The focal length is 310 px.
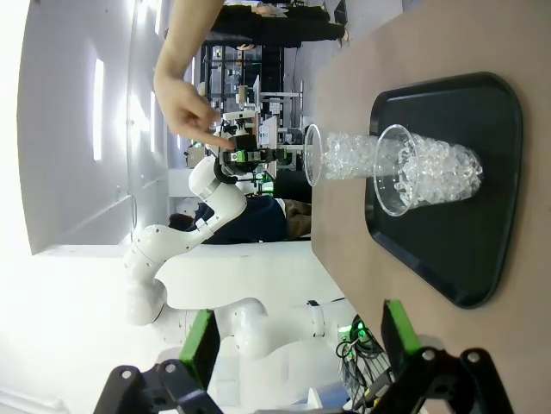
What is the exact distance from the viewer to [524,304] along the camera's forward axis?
23.2 centimetres

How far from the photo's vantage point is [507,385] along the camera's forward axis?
23.7cm

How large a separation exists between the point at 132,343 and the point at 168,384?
125.3 cm

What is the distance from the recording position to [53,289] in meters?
1.10

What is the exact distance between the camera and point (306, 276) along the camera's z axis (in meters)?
1.16

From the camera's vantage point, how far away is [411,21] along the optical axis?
0.42 metres

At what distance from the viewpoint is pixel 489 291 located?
0.909ft

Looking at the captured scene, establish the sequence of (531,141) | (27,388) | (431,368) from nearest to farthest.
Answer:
(431,368), (531,141), (27,388)

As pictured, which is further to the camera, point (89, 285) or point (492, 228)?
point (89, 285)

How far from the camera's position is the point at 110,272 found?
1.12m

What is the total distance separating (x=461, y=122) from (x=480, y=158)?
0.07m

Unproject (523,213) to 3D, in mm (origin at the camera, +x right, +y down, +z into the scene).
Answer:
(254, -4, 239)

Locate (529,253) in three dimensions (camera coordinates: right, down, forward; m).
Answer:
(0.256, 0.035, 0.231)

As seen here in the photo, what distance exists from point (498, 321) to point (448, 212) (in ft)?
0.54

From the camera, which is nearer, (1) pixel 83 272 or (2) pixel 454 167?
(2) pixel 454 167

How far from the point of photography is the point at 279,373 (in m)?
1.10

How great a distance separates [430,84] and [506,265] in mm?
264

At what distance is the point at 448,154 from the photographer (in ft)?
0.87

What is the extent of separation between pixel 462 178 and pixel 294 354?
3.277ft

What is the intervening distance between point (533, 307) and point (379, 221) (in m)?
0.38

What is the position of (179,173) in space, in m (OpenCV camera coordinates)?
(-1.520, -0.741, 5.171)

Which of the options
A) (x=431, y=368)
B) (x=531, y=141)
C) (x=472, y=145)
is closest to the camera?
(x=431, y=368)

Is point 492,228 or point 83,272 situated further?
point 83,272
